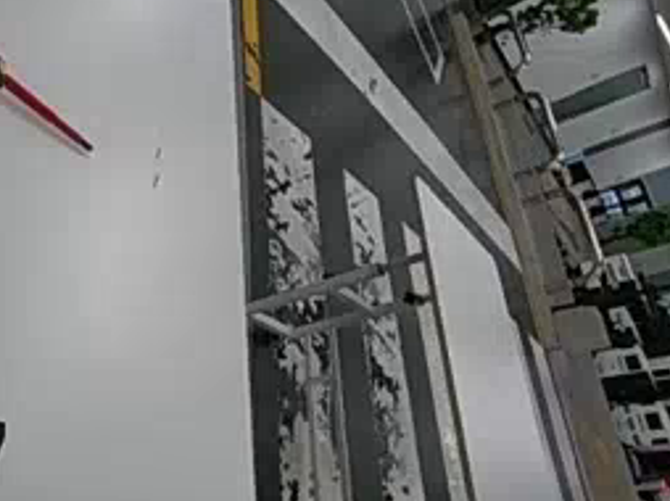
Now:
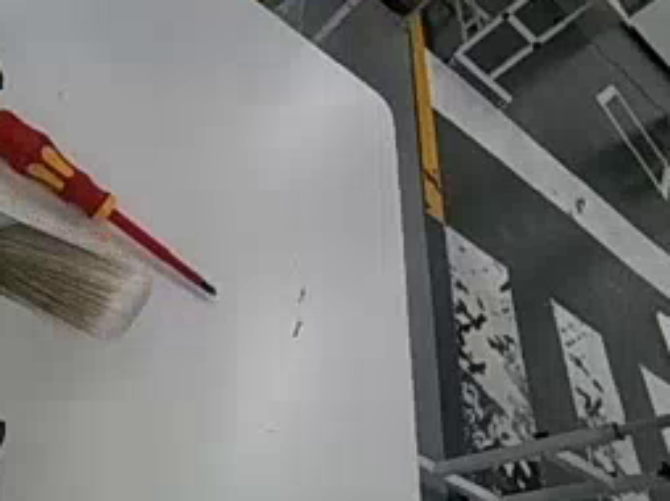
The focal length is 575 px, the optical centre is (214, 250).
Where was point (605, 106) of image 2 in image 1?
out of view
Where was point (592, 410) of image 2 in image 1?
[365, 259]
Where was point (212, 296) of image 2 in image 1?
[89, 153]
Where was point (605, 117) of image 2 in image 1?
[400, 3]
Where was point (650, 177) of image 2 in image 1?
[427, 64]
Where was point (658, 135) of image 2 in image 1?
[438, 25]
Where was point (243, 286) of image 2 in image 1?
[114, 146]
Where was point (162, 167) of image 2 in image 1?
[37, 34]
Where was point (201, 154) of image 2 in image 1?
[70, 23]
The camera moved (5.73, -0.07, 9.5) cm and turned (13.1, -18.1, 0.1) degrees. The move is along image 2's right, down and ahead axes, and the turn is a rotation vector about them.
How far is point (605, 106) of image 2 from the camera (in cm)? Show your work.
In image 1: out of view, so can't triangulate
Depth ≈ 510.0 cm
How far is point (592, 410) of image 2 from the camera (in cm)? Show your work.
In image 1: (365, 259)
Lens distortion: small
With the camera's turn undone = (365, 259) rotated by (-13.1, 18.1, -0.1) degrees = (595, 406)
Shift in y = 406 - 410 = -4 px, too small to triangulate
Depth ≈ 230.5 cm
